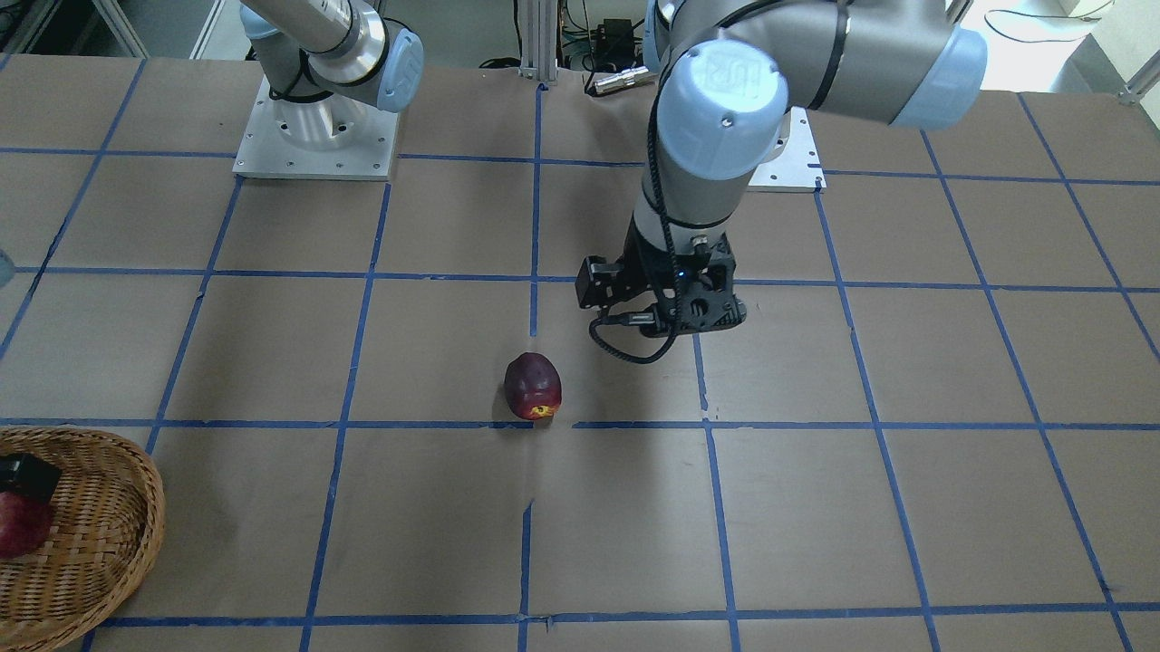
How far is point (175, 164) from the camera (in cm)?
104.9
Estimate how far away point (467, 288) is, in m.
0.956
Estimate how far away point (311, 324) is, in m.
0.910
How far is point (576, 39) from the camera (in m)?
2.293
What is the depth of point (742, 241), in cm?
103.0
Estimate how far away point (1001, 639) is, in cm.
74.6
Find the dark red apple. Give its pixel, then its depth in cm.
(532, 382), 80.5 cm
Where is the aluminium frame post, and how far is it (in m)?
(537, 18), 1.090 m
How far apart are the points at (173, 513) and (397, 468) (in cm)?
26.7
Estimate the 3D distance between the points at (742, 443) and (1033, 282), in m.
0.568
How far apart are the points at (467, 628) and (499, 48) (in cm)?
205.7
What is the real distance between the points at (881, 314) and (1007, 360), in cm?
18.8
